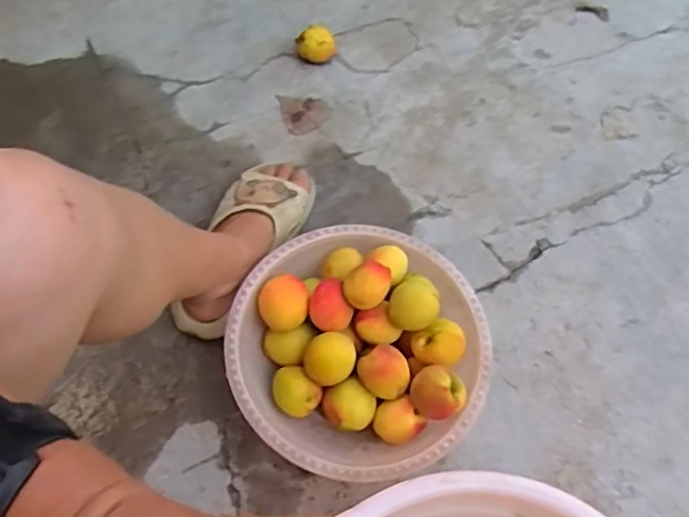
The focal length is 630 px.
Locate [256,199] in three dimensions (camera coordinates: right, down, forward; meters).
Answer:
(-0.104, -0.069, 0.748)

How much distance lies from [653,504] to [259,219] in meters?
0.541

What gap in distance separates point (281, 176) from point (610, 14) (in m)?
0.634

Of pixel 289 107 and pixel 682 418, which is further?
pixel 289 107

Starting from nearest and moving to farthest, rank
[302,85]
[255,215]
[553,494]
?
[553,494] → [255,215] → [302,85]

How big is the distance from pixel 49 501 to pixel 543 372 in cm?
63.3

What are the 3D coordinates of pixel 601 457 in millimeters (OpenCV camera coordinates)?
(289, 224, 708)

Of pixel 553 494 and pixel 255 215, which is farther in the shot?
pixel 255 215

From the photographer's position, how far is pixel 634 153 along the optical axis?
35.85 inches

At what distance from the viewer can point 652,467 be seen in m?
0.714

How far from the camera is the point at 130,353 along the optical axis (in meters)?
0.731

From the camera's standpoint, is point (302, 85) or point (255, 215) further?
point (302, 85)

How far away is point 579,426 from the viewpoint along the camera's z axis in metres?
0.726

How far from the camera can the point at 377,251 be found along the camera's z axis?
70.6 cm

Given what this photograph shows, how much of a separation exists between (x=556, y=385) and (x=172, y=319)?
17.96 inches

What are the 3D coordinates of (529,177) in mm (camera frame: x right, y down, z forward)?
(258, -113, 880)

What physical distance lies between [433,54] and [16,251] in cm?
79.3

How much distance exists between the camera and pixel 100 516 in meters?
0.215

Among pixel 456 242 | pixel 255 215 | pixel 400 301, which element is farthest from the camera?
pixel 456 242

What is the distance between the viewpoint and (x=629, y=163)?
903 millimetres

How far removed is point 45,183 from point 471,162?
65.4 cm

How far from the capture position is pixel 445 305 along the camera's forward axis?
780 millimetres

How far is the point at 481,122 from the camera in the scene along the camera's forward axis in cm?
91.8
